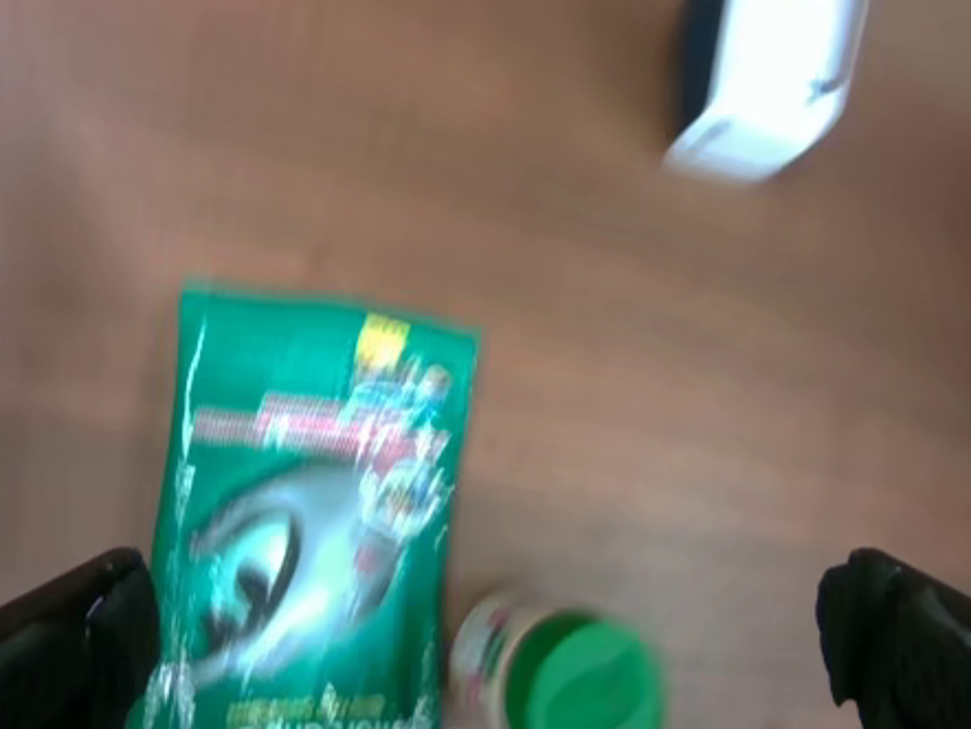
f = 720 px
| gripper lateral delta to the packet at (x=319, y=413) (centimetres) | left 7.6 |
